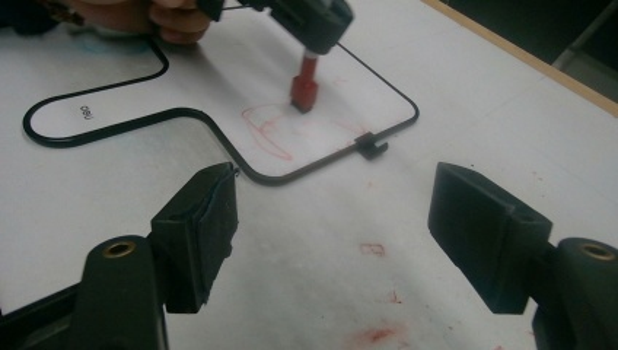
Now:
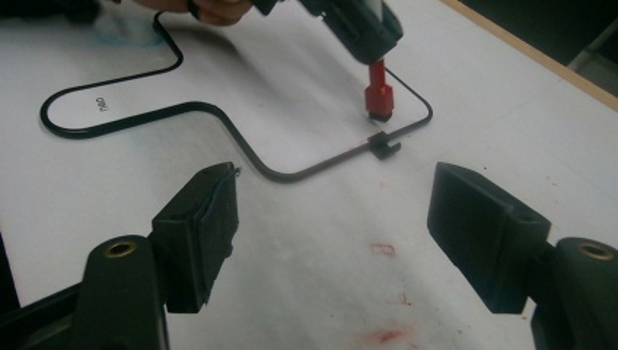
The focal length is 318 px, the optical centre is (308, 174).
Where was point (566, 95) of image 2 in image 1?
[549, 92]
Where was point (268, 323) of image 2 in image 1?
[258, 326]
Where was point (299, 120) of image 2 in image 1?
[286, 123]
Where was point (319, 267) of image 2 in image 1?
[309, 268]
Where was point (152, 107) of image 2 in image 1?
[138, 114]
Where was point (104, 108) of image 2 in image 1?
[88, 117]
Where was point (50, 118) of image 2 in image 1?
[33, 128]
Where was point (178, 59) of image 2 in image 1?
[163, 65]
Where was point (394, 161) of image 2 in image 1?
[382, 161]
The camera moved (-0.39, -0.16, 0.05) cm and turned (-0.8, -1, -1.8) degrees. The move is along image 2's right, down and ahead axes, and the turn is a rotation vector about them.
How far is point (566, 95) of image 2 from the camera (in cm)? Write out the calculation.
Match in image 1: (549, 92)
Lens distortion: small
With the camera's turn undone = (549, 92) rotated by (0.8, 1, 1.8) degrees = (561, 94)
Disparity in x = 561 - 566 = -5 px, too small to triangulate
Depth ≈ 34.0 cm
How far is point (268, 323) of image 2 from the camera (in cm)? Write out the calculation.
Match in image 1: (258, 326)
Lens distortion: small
With the camera's turn undone = (258, 326) rotated by (0.8, 1, 1.8) degrees = (259, 319)
Disparity in x = 259 - 268 = -9 px, too small to triangulate
Depth ≈ 13.9 cm
